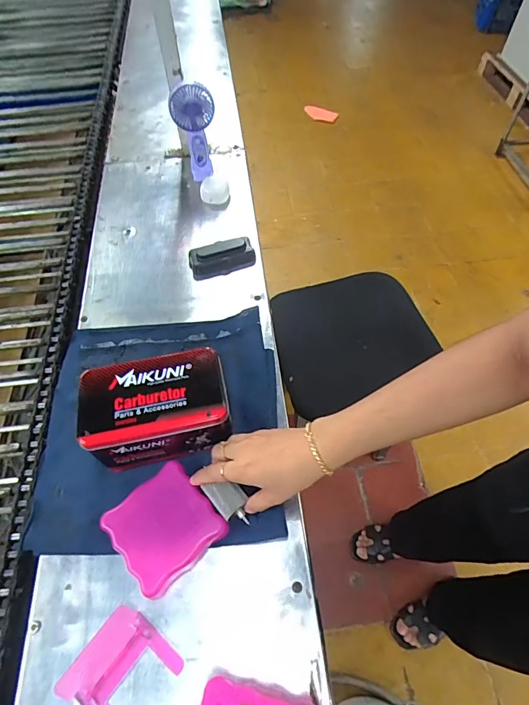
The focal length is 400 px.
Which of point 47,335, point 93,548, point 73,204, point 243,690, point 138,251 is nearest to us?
point 243,690

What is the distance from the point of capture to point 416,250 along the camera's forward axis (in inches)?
68.83

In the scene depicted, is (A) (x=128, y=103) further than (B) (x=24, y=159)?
Yes

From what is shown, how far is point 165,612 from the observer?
0.42 m

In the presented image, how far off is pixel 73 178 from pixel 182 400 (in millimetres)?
667

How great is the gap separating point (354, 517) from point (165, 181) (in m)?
1.03

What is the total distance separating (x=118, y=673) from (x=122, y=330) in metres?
0.41

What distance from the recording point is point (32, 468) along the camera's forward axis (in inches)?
20.50

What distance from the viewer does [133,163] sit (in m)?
0.84

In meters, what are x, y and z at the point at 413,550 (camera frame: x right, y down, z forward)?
(0.366, 0.488, 0.990)

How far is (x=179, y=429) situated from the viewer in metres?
0.43

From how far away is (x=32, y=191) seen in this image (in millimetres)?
820

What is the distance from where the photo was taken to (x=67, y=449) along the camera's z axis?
1.661ft

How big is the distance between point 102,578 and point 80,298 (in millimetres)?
438

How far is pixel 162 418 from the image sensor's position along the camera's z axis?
0.43 m

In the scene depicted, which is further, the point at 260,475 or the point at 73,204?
the point at 73,204

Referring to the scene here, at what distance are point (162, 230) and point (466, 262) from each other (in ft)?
4.70

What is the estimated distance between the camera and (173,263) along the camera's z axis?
68.4 centimetres

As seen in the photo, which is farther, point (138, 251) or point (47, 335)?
point (138, 251)

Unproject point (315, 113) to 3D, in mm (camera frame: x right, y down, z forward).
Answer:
(276, -1301, 2182)

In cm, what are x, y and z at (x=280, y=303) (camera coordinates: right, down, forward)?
(3.6, -11.2, 91.3)

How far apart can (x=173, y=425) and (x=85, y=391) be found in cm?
11.1

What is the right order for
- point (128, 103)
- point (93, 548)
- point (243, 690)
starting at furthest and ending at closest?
point (128, 103), point (93, 548), point (243, 690)
